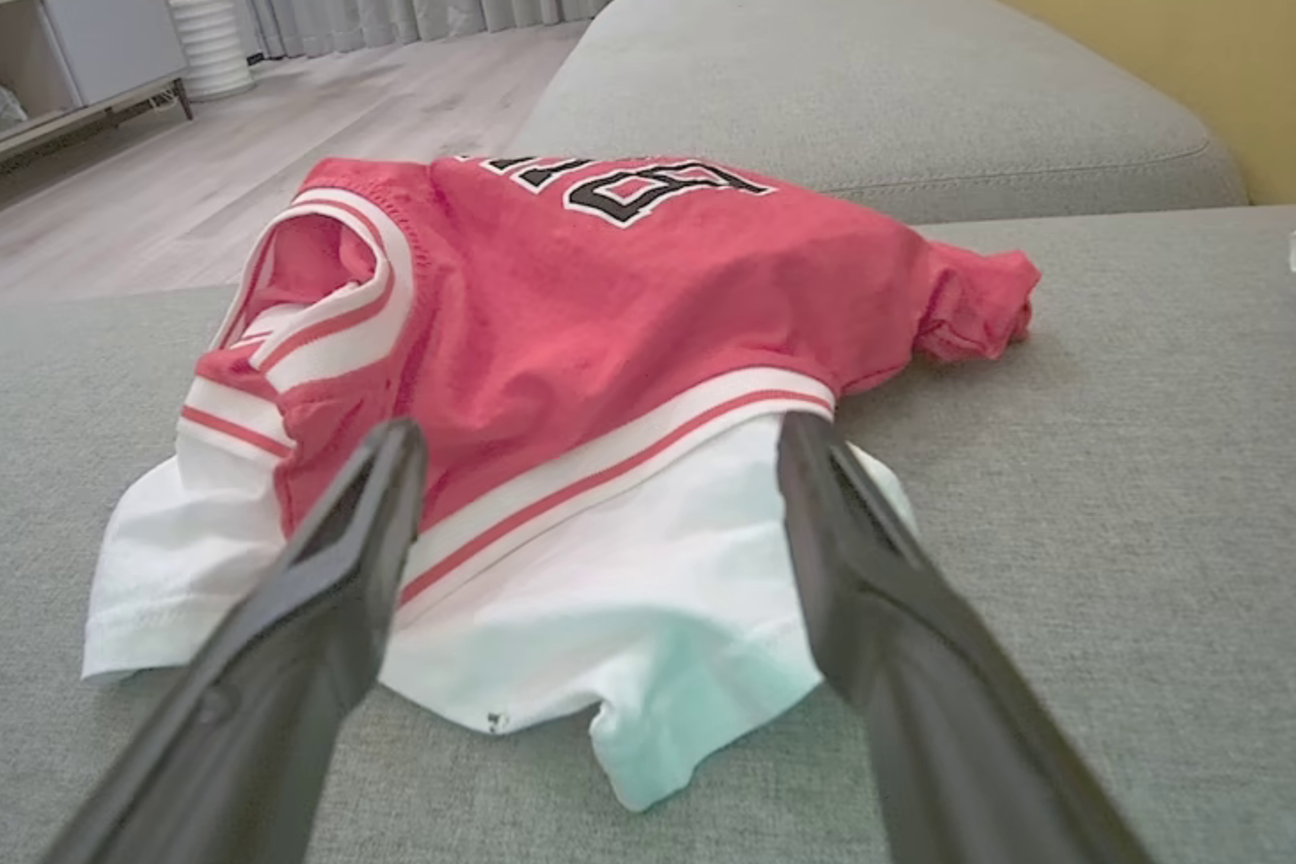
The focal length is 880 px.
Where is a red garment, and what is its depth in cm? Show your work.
Location: (583, 309)
Edges: (197, 379), (885, 379)
Size in pixels = 885 − 197 = 688 px
Real size ≈ 20.3 cm
Depth = focal length × real size ÷ size in pixels = 880 × 20.3 ÷ 688 = 26.0 cm
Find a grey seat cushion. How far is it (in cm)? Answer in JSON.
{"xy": [837, 75], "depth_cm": 72.3}
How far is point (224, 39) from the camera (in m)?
3.16
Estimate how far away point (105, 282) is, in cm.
167.5
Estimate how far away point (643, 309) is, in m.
0.24
